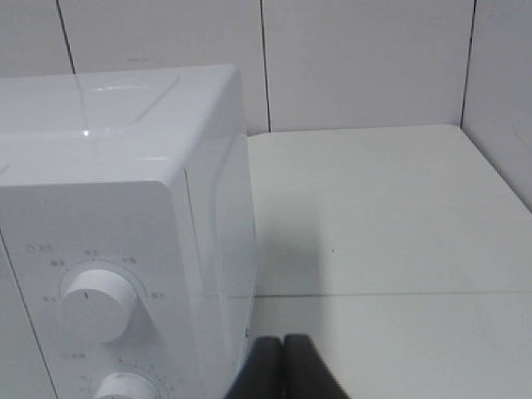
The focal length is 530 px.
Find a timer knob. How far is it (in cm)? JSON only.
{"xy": [98, 302], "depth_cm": 27.0}
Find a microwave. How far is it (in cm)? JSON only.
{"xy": [96, 230], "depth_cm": 26.7}
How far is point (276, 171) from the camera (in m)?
0.898
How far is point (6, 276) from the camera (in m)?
0.283
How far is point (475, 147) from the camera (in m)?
0.938
